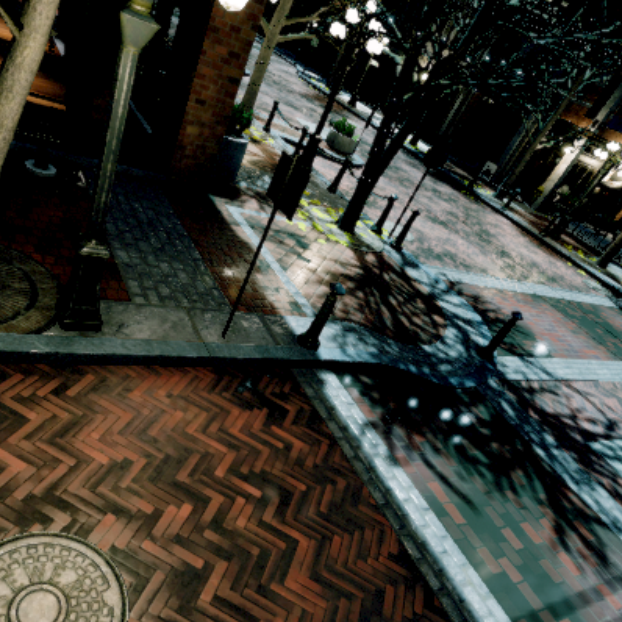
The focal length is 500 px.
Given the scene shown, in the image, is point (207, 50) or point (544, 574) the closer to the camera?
point (544, 574)

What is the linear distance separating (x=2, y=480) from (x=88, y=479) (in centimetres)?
58

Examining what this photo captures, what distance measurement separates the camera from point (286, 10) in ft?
44.7

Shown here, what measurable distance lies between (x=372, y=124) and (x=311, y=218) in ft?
60.7

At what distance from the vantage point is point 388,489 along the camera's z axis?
4842 mm

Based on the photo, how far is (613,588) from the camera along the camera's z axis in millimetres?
5098

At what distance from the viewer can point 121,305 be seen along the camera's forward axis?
5.22 m

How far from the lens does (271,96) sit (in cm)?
2235

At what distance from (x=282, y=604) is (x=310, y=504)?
102cm

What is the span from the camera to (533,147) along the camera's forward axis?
22127mm

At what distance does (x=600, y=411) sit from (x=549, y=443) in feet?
7.62

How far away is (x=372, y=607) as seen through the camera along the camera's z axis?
3.65 meters

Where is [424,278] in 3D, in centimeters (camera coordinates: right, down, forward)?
(218, -57, 1053)

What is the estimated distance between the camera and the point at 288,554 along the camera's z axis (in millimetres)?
3707

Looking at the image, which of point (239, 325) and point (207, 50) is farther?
point (207, 50)

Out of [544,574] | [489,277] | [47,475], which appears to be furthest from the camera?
[489,277]

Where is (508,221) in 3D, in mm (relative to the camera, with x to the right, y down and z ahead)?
(7298, -3226, 20685)

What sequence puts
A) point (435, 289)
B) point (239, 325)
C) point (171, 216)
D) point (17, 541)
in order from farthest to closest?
1. point (435, 289)
2. point (171, 216)
3. point (239, 325)
4. point (17, 541)

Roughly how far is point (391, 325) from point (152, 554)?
5.54 m

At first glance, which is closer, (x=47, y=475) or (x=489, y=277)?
(x=47, y=475)

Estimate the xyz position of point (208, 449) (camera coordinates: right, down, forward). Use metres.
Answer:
(-0.92, 1.23, 4.25)

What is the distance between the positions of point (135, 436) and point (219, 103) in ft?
20.3

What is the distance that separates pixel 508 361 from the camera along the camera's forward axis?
29.3 feet
